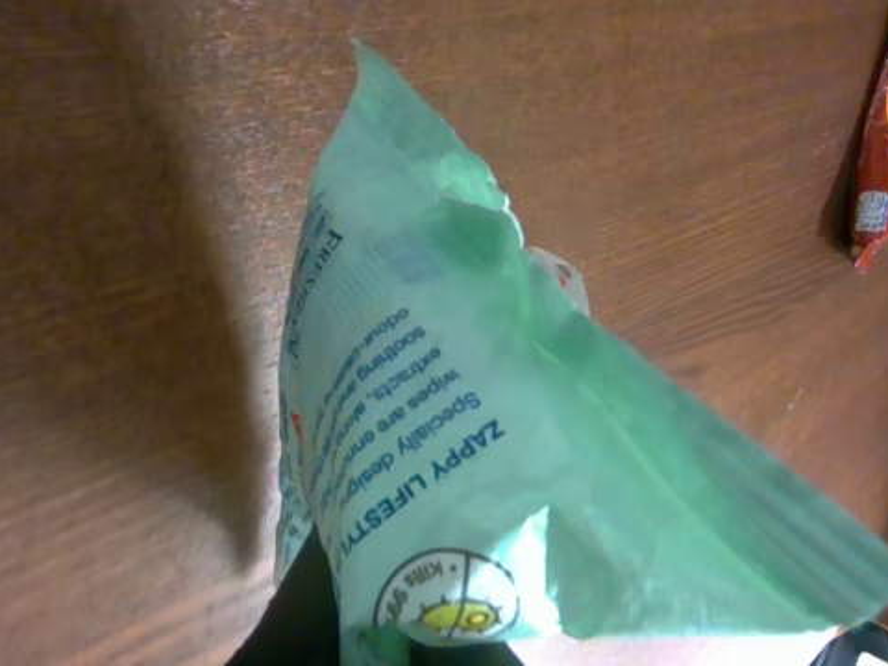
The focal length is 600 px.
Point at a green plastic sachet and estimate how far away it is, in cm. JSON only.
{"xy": [535, 500], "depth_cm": 6.3}
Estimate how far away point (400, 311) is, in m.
0.075
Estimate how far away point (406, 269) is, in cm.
7.8
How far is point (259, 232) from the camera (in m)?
0.135
